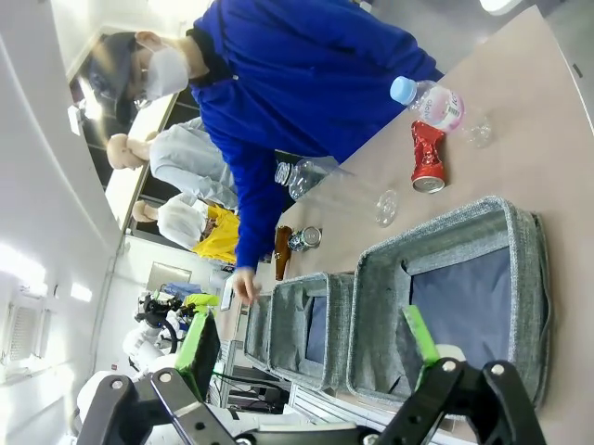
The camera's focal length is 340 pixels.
viewer distance to point column 349, row 76: 647 millimeters
point column 497, row 316 depth: 337 millimeters
range point column 145, row 280 to point column 349, row 76: 5422 millimeters
point column 331, row 244 observed depth: 851 millimeters
point column 73, row 166 depth (from camera): 2930 millimeters
front-most of point column 350, row 73, point column 145, row 280: point column 350, row 73
point column 528, row 322 distance from lens: 251 millimeters
